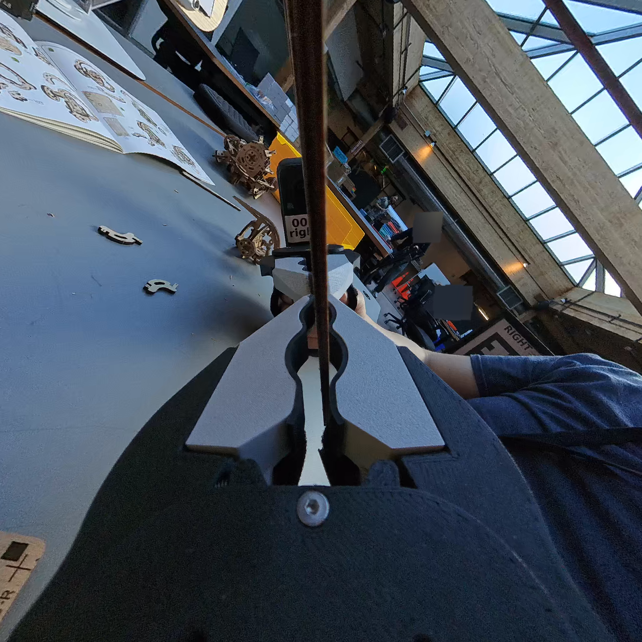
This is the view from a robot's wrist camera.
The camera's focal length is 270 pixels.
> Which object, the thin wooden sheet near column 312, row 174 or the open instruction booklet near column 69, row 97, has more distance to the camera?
the open instruction booklet
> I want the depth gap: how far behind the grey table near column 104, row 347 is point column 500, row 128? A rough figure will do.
about 140 in
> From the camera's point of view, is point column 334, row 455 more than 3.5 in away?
yes
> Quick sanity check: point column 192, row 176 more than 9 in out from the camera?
yes
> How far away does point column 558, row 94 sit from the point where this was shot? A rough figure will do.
about 168 in
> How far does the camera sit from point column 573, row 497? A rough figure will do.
about 10 in
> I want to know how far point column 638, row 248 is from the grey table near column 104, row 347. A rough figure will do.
about 218 in
